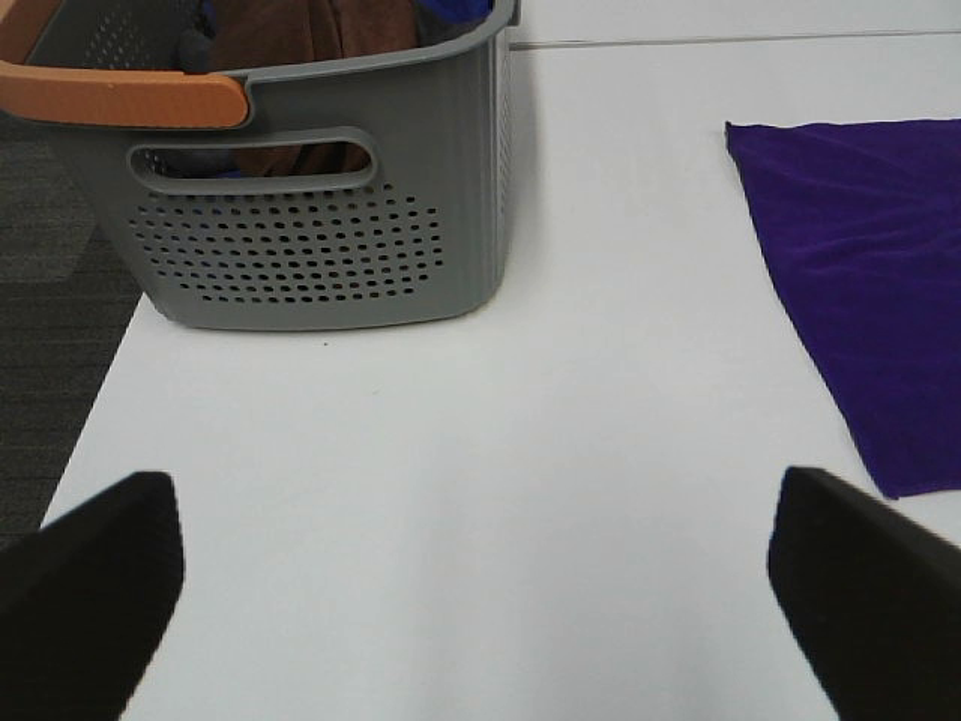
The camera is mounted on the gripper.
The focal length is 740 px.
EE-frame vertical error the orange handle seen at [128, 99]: 5 centimetres up
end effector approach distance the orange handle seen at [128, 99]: 25 centimetres
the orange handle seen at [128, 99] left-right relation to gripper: left
